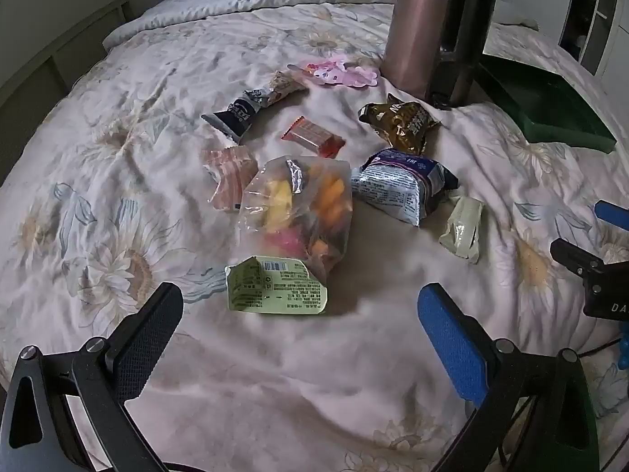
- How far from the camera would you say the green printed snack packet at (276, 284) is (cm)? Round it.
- ~17 cm
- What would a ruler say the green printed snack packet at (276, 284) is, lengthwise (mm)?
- ~63 mm
